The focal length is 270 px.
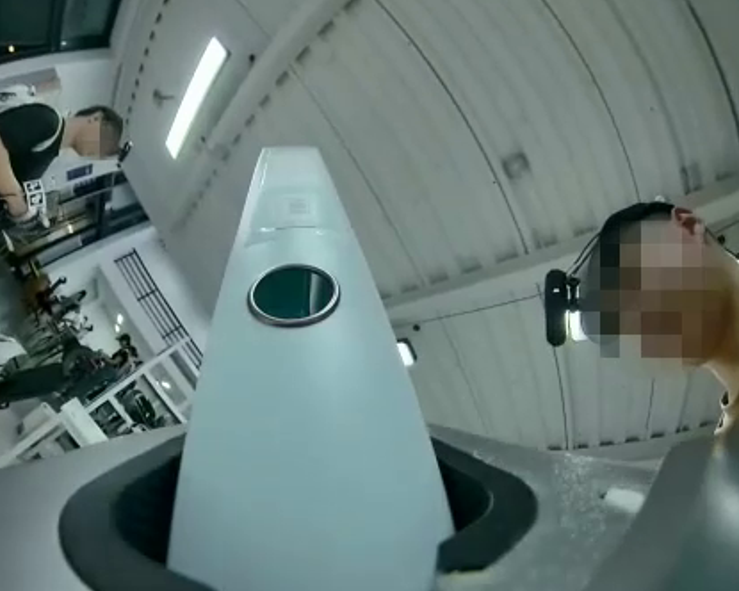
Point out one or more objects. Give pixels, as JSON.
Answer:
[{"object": "folder", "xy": [300, 415]}]

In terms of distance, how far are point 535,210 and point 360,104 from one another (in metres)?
1.400

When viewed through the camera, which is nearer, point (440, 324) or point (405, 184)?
point (405, 184)

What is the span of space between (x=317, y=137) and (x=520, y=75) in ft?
4.912

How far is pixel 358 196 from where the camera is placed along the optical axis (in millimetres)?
2110

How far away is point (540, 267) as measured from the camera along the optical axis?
1.614 m

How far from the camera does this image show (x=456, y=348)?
8.247ft

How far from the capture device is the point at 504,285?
1.773m

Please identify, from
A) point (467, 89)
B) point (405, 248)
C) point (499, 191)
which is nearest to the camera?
point (467, 89)

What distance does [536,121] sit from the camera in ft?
4.570

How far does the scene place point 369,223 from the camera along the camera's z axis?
219.9 cm

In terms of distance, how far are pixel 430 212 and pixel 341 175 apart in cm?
76.5

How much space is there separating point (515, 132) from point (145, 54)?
426.9 centimetres

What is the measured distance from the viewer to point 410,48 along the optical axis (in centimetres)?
139.2

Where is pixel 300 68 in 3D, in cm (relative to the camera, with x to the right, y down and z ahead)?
(-45.8, -178.1, 166.8)

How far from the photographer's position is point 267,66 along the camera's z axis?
1.546m

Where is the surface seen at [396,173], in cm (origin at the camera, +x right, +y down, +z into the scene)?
(21.8, -89.0, 190.3)

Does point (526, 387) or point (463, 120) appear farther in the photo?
point (526, 387)
